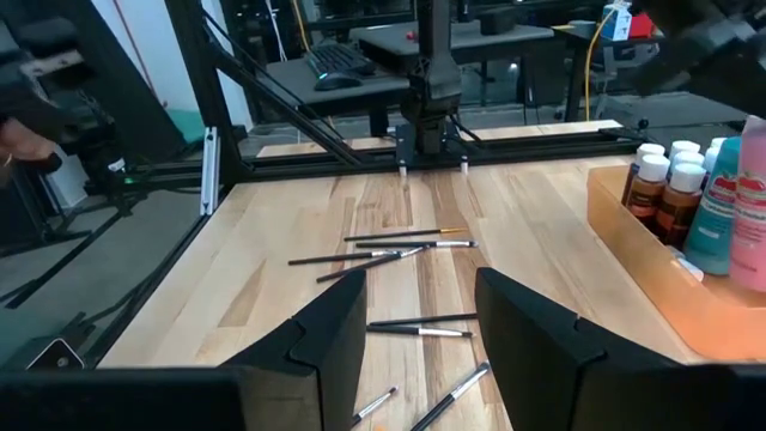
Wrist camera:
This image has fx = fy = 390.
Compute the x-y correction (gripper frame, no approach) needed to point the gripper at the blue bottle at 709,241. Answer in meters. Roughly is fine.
0.31 meters to the right; 0.11 meters down.
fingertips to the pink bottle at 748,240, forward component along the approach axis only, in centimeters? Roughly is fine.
About 21 centimeters.
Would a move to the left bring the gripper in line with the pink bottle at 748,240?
nope
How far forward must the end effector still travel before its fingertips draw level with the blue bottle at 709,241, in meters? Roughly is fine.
Roughly 0.26 meters.
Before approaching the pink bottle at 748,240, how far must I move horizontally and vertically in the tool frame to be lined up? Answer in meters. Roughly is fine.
0.30 meters to the right; 0.08 meters down.
